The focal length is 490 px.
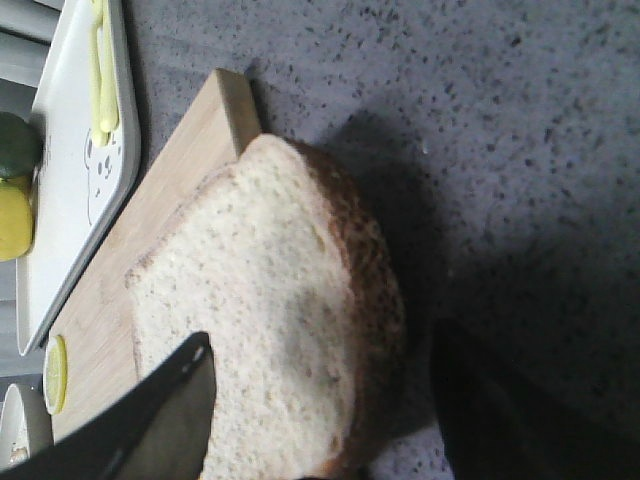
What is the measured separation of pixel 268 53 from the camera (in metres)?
0.214

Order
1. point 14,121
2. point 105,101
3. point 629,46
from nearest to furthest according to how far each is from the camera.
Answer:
point 629,46
point 105,101
point 14,121

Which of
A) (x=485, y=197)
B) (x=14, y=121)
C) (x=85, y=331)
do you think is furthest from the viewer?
(x=14, y=121)

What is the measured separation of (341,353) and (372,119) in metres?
0.079

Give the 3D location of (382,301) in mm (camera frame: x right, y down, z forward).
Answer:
(16, 18, 119)

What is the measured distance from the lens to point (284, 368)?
0.133 m

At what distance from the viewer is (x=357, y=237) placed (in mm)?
123

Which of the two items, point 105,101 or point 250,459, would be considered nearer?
point 250,459

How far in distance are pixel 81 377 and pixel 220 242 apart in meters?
0.232

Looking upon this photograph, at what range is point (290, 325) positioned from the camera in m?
0.132

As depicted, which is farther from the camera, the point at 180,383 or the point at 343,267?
the point at 343,267

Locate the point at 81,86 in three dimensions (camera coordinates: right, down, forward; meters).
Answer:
(-0.215, -0.130, 0.453)

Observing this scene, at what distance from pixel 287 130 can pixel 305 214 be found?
0.075 metres

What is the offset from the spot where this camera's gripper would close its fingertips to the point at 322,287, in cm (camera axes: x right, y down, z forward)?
(-0.2, -1.7, 0.7)

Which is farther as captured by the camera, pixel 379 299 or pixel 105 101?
pixel 105 101

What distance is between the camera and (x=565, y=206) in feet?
0.364

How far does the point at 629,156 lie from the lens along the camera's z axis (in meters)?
0.102

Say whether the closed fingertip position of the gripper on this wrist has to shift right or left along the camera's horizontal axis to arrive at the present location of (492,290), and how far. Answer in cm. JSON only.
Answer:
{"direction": "right", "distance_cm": 4.1}

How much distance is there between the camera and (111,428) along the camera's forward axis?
0.247 feet

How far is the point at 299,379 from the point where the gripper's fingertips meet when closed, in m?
0.015

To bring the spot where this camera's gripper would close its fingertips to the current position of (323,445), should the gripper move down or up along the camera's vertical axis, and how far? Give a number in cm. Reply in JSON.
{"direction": "down", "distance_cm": 2.0}

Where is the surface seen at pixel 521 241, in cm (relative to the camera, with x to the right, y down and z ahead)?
(4.9, 0.3, 11.8)

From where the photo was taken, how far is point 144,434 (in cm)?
7.3

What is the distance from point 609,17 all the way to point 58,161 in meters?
0.510

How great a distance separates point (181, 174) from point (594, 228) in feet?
0.586

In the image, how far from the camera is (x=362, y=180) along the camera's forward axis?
0.162 meters

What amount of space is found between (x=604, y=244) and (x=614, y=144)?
0.021m
